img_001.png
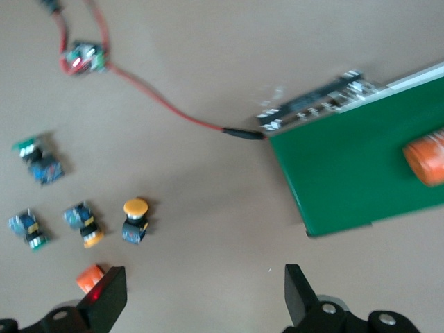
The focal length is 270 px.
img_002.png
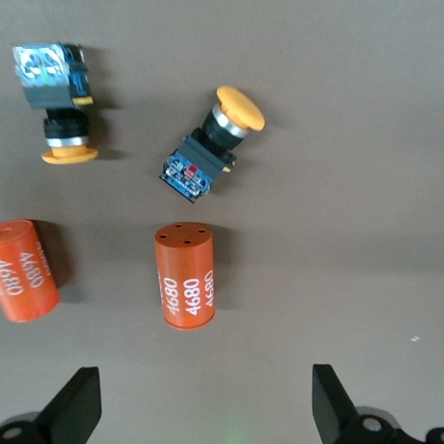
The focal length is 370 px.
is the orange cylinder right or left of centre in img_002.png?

left

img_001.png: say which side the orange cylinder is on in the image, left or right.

right

